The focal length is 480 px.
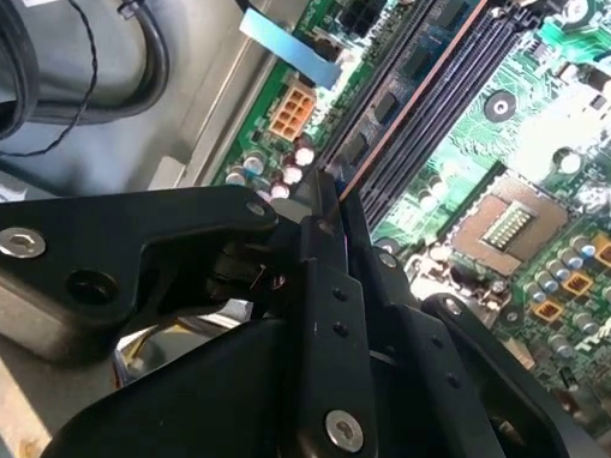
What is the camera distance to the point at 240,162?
7.29 inches

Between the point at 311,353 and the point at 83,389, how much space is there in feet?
0.107

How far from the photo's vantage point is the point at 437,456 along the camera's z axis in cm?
7.0

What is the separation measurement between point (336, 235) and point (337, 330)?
0.044 m

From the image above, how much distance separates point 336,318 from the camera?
8.5 centimetres

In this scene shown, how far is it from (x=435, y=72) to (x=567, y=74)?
0.051m

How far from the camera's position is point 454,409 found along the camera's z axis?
0.076m

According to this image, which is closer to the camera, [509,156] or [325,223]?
[325,223]

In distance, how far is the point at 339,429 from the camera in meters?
0.063

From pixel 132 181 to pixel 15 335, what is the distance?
0.499ft

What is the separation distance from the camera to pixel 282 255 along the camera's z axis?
11.4 cm

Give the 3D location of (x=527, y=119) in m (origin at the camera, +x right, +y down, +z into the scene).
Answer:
(0.085, -0.042, 0.179)

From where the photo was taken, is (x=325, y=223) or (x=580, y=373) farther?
(x=580, y=373)

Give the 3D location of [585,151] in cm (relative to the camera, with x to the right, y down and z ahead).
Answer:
(11.1, -3.1, 18.5)

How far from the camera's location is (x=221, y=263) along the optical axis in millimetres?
106

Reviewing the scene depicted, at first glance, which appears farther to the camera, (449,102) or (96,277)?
(449,102)

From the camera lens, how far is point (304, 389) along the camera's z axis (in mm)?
67
